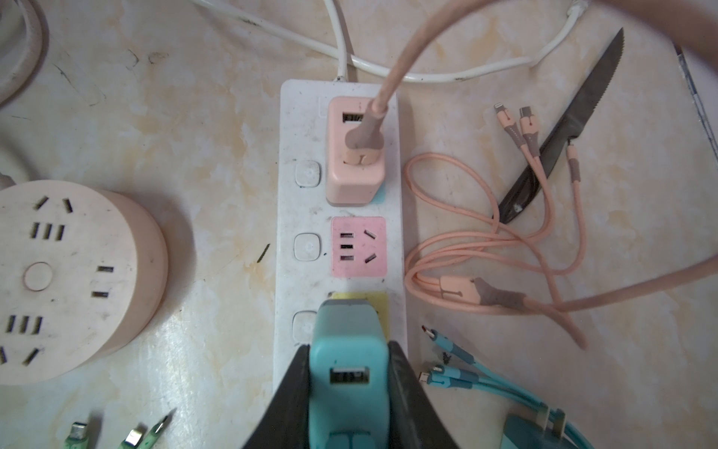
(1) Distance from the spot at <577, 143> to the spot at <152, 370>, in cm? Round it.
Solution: About 36 cm.
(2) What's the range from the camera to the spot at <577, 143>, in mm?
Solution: The depth is 214 mm.
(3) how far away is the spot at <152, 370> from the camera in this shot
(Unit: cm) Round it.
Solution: About 16 cm from the camera.
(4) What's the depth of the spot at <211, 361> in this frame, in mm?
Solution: The spot at <211, 361> sits about 163 mm away.
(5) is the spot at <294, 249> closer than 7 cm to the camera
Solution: No.
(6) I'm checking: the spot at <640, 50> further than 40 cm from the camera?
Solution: No.
